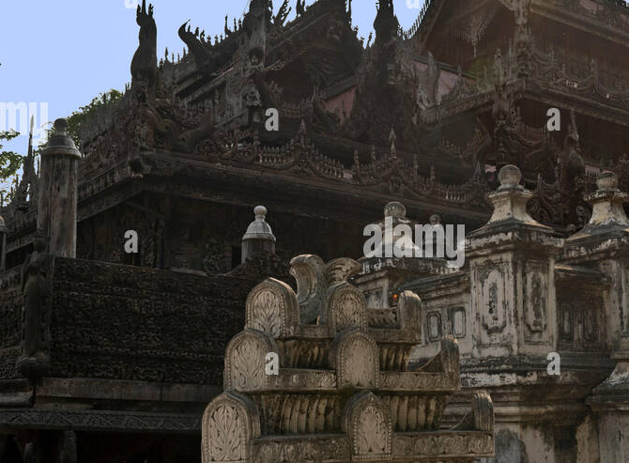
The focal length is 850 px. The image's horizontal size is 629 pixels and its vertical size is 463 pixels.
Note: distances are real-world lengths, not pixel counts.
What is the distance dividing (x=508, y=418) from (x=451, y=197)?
26.1 ft

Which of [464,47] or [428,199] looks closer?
[428,199]

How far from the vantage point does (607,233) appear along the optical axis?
914 centimetres

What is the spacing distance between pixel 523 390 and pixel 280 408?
14.4ft

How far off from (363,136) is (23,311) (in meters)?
9.67

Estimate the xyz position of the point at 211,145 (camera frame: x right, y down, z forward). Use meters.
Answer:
(-1.58, -1.34, 13.66)

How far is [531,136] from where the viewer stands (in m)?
17.8

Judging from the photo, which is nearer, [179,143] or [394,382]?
[394,382]

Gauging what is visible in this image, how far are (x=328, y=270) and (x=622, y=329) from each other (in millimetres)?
5025

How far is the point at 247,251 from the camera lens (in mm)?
10899

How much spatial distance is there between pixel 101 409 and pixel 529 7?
69.3ft

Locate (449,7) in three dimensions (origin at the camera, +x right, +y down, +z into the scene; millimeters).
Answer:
(4712, -7769, 29686)

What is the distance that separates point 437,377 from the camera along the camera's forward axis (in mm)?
4862

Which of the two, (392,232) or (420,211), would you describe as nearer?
(392,232)

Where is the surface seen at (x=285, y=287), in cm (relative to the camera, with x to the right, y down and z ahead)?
(-15, 29, 444)

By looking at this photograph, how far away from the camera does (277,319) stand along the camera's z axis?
14.5 ft

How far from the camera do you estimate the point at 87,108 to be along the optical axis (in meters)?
45.8

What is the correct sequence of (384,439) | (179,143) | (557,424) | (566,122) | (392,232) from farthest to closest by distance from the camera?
(566,122), (179,143), (392,232), (557,424), (384,439)

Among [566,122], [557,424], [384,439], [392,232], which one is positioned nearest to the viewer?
[384,439]

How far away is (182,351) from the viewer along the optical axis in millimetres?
9274

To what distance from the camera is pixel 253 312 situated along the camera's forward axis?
456cm

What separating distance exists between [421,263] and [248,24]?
11.8 m

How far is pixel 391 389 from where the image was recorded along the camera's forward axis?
466 centimetres
